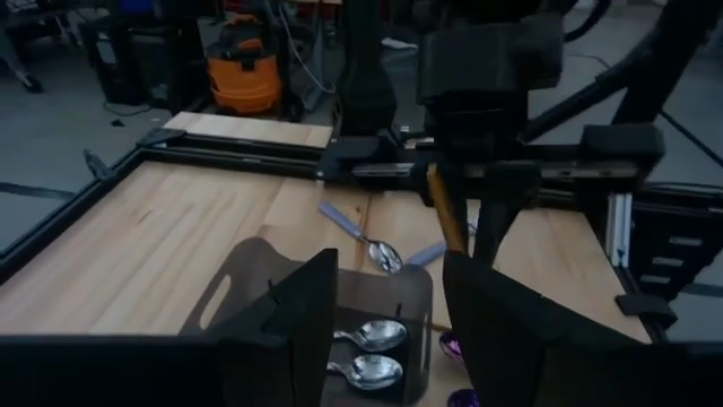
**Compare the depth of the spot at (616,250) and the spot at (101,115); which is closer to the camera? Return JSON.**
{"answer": "spot at (616,250)"}

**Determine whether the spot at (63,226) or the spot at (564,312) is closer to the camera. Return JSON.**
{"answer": "spot at (564,312)"}

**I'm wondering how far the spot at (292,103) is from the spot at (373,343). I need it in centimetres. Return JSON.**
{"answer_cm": 253.6}

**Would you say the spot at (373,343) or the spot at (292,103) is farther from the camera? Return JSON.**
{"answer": "spot at (292,103)"}

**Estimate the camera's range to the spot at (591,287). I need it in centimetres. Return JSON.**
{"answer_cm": 44.5}

